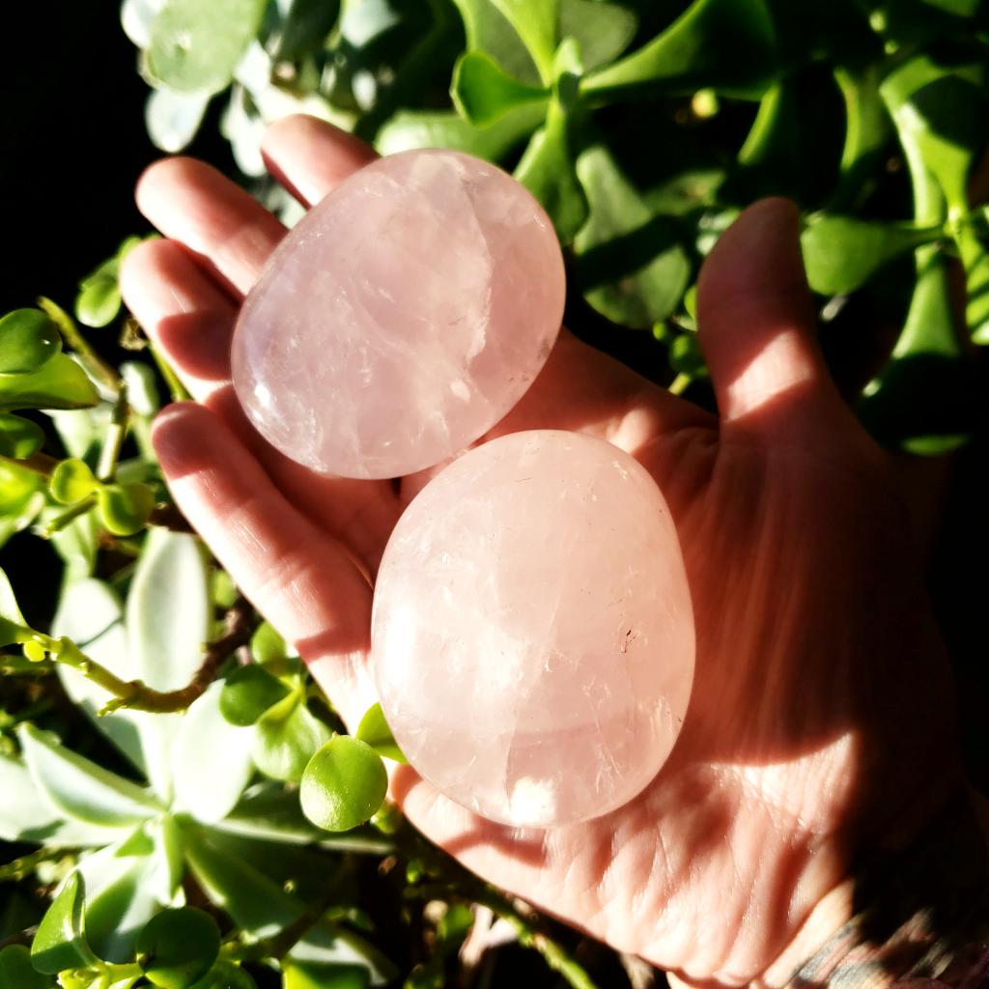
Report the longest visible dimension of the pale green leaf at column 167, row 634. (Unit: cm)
about 5.3 cm
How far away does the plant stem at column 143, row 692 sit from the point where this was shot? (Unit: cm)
about 27.7 cm
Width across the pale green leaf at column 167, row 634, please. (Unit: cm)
about 1.6 cm
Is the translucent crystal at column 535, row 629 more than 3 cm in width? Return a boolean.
true
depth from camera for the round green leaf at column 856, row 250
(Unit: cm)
about 29.5 cm
